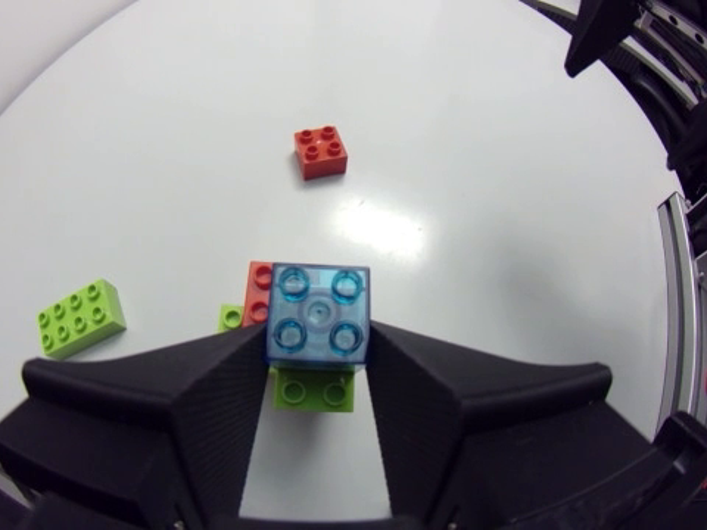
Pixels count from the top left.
the translucent blue brick @ (x=318, y=308) width estimate	3.0 cm
